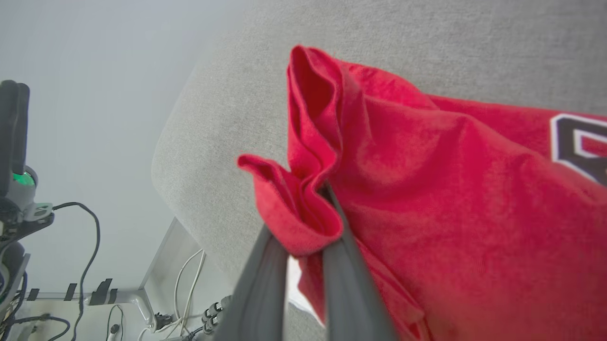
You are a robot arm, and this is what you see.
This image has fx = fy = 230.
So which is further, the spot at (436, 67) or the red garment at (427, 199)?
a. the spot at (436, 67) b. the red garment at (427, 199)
a
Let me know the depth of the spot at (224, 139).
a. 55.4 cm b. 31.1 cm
b
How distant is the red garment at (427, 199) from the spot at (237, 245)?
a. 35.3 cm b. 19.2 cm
b
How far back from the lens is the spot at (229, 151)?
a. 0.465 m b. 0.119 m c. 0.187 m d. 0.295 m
d
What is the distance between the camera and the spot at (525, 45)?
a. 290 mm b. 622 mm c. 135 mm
c
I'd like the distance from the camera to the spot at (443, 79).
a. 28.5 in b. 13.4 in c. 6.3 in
c
